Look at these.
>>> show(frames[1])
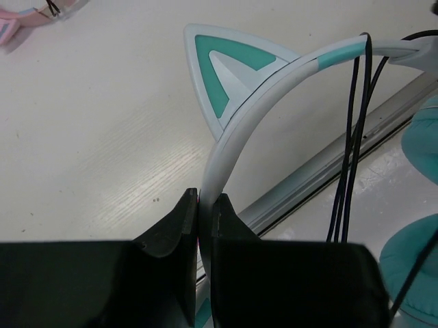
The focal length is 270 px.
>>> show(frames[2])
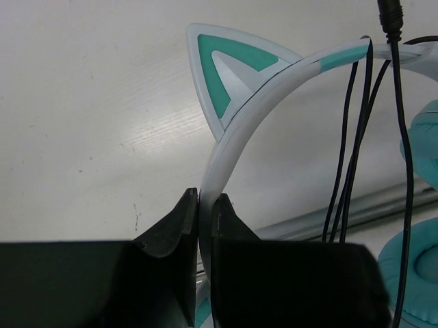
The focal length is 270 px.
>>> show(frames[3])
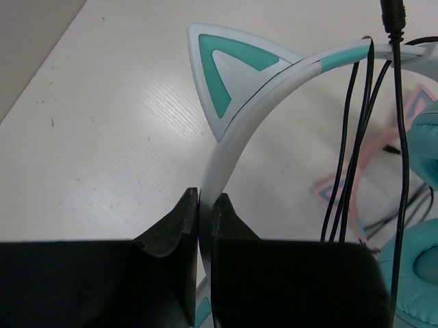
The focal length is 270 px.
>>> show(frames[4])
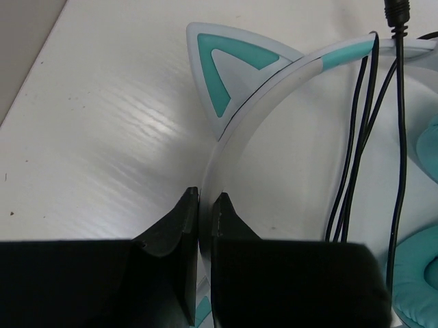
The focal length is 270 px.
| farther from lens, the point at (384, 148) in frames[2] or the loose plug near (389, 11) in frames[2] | The point at (384, 148) in frames[2] |
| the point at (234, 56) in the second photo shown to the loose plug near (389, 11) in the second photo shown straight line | 3 inches |
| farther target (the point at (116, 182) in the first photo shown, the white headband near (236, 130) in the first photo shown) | The point at (116, 182) in the first photo shown |
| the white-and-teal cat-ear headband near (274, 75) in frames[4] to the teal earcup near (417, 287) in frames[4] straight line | 6 inches |
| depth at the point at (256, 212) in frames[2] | 14 inches |
